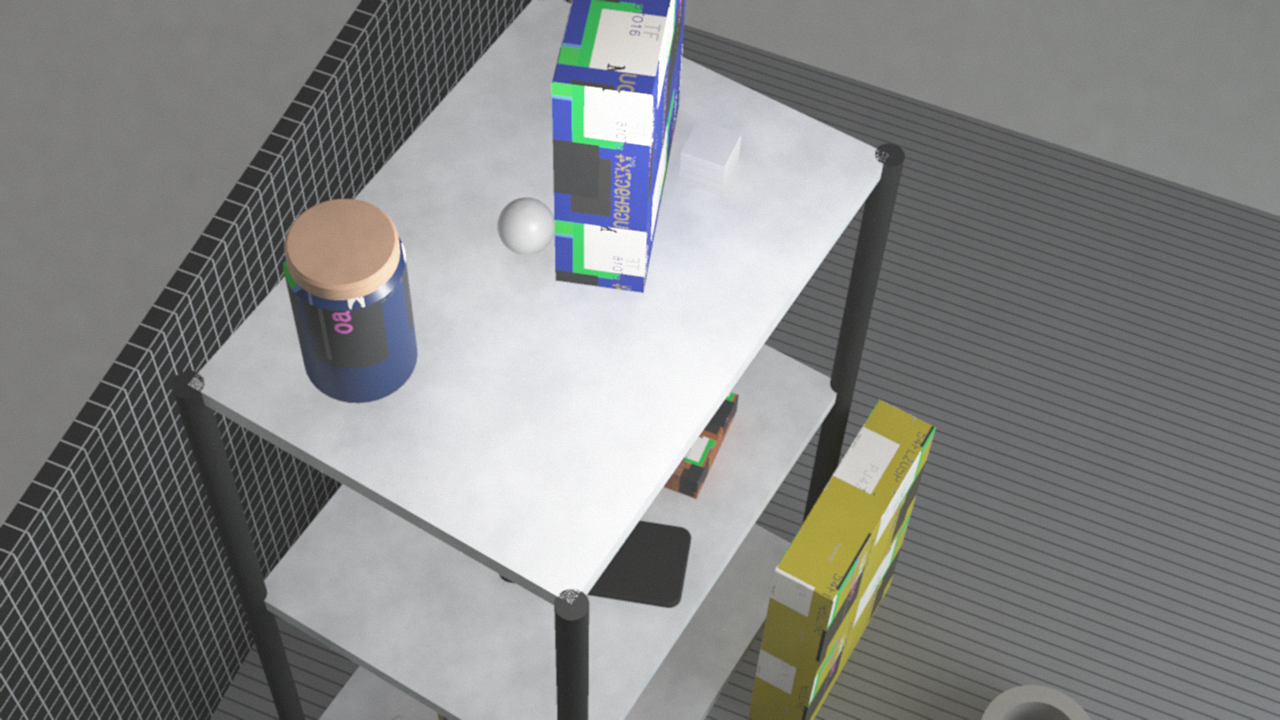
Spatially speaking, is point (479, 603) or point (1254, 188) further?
point (1254, 188)

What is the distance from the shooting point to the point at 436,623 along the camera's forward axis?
1.530m

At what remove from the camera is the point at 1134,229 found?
2174mm

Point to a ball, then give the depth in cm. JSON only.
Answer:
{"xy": [526, 226], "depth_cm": 131.9}

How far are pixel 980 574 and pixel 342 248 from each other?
95.1cm

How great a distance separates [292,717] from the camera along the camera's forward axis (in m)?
1.720

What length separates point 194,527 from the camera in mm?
1629

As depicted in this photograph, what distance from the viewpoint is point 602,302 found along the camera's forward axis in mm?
1329

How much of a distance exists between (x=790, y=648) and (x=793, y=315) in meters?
0.513

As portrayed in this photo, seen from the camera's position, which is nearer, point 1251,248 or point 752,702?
point 752,702

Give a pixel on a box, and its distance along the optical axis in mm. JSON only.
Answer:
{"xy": [839, 566], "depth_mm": 1591}

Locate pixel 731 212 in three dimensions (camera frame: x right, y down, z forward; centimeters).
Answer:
(6.5, -10.5, 137.5)

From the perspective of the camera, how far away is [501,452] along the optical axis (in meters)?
1.261

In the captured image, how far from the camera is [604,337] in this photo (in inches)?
51.70

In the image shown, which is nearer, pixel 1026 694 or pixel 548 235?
pixel 548 235

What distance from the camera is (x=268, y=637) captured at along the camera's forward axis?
158.4 cm

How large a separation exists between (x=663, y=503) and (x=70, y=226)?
6.495 ft

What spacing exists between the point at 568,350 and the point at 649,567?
0.306 metres

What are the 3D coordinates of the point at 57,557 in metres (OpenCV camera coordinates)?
(-0.422, 0.143, 1.404)
